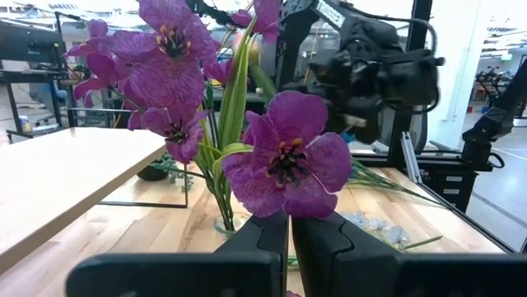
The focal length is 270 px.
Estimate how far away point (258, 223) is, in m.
0.07
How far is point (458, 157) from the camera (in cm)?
79.0
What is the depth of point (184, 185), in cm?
55.8
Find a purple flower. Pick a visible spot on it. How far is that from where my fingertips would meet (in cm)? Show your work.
Where the fingertips would meet: at (290, 197), depth ≈ 11.0 cm
Purple flower: at (295, 168), depth ≈ 8.2 cm
Ahead = object depth − fingertip depth = 8.2 − 11.0 = -2.8 cm
Right of the fingertips ≈ -0.1 cm
Down from the fingertips ≈ -1.4 cm
Total distance = √(ahead² + right² + down²) = √((-2.8)² + (-0.1)² + (-1.4)²) = 3.1 cm
